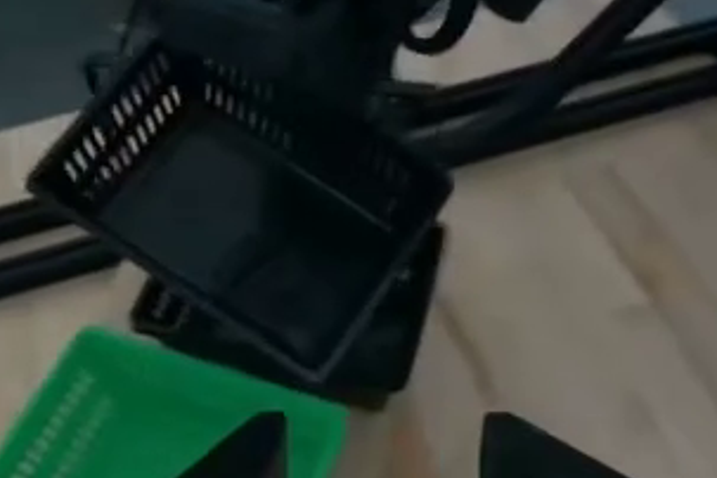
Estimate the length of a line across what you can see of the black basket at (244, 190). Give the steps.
True size ≈ 14.7 cm
Edge pixels: (103, 93), (389, 286)
Size in the image = √((389 − 103)² + (286 − 93)²) = 345 px
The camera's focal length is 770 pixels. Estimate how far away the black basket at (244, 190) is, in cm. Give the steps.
Depth = focal length × true size ÷ size in the image = 770 × 14.7 ÷ 345 = 32.8 cm
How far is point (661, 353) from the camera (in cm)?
50.5
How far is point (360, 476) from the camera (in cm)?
41.7
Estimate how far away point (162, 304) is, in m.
0.407
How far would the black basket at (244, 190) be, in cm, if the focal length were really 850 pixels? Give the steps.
Depth = focal length × true size ÷ size in the image = 850 × 14.7 ÷ 345 = 36.2 cm
